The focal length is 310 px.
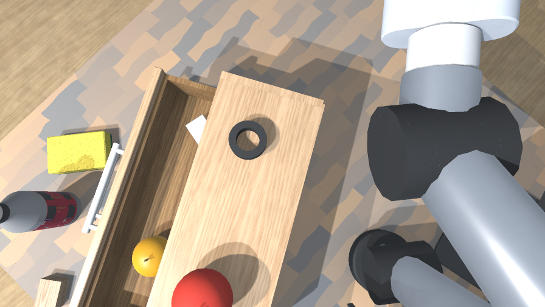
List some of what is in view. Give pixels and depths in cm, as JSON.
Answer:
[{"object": "sponge", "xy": [78, 152], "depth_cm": 58.8}, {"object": "block", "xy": [52, 292], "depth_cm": 55.9}]

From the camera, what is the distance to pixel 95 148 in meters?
0.590

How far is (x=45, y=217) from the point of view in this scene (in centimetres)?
50.6

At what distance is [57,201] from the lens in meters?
0.538

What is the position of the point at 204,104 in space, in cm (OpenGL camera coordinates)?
(-11.7, 8.4, -53.5)

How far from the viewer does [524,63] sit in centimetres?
136.4

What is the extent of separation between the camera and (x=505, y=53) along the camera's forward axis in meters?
1.366

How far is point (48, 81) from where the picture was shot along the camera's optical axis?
1266 millimetres

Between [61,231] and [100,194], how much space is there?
0.213 metres

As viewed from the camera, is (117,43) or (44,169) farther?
(117,43)

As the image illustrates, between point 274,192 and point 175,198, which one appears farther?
point 175,198

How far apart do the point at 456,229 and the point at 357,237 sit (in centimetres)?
37.9

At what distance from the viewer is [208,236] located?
42.2 centimetres

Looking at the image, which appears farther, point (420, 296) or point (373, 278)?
point (373, 278)

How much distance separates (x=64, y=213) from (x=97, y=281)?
18.5 centimetres

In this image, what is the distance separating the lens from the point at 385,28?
315mm

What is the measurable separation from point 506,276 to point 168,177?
45.2cm

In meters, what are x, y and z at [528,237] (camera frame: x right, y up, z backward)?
(0.176, -0.058, -0.215)
